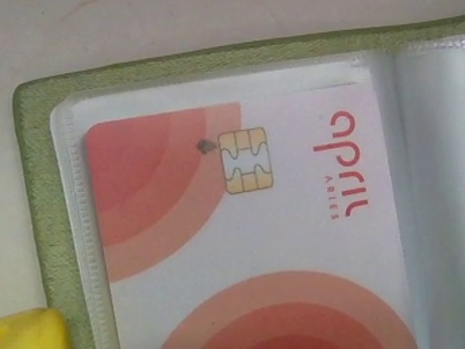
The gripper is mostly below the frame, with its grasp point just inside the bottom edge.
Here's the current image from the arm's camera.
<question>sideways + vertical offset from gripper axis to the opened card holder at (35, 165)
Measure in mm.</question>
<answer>left by 49 mm, up by 24 mm</answer>
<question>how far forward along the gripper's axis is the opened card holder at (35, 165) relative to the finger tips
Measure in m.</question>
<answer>0.017 m</answer>
